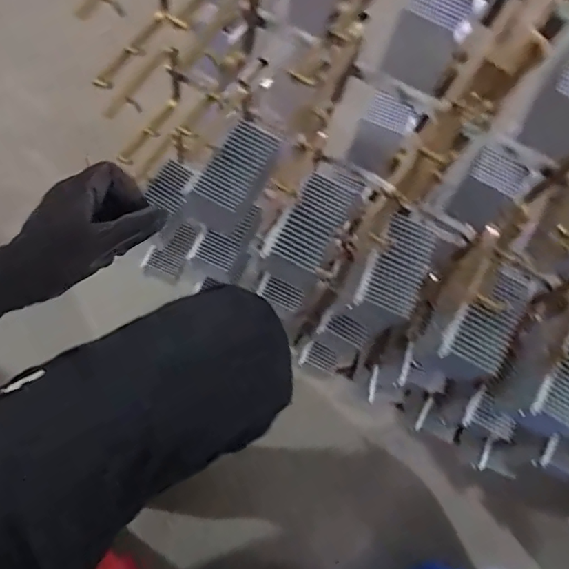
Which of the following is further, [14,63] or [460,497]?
[14,63]

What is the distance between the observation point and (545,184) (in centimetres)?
43.6

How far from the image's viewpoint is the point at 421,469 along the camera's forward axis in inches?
33.35

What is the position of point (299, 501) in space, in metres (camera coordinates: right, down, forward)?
(0.021, 0.344, 0.805)

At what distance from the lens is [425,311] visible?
0.560 m

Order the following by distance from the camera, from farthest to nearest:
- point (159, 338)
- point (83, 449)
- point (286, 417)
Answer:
point (286, 417) → point (159, 338) → point (83, 449)

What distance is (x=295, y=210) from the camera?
1.598 ft

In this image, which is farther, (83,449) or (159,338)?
(159,338)

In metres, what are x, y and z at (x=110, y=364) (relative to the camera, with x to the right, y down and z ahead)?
(-0.144, 0.066, 0.405)

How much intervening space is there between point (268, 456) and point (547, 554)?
46.0cm

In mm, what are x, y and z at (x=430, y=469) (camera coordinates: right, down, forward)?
(230, 300, 848)

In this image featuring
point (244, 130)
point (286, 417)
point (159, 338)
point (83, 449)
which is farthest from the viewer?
point (286, 417)

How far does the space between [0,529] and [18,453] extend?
0.173ft

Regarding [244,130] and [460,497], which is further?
[460,497]

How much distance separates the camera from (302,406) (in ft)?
2.949

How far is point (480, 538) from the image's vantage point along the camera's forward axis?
809 millimetres

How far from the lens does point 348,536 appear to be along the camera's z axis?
2.565 ft

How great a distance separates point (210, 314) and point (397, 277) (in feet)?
0.590

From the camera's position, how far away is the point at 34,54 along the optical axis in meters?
1.037

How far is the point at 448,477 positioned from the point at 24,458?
683mm

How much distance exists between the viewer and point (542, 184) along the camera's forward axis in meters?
0.438

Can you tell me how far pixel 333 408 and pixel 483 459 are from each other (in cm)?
26.0

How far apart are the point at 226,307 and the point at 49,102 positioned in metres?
0.762
